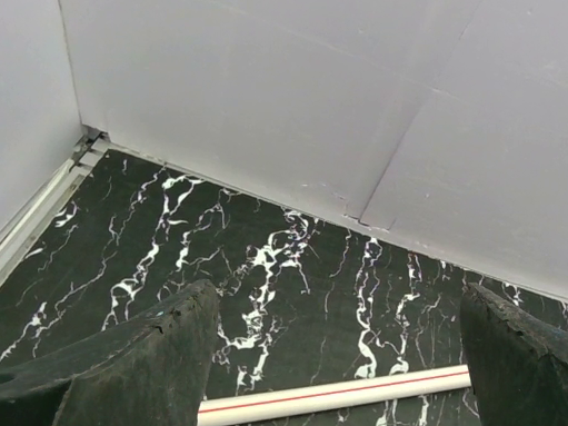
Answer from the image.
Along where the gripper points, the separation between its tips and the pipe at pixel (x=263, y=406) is nine centimetres.
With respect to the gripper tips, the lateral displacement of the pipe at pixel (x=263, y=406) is eight centimetres to the left.
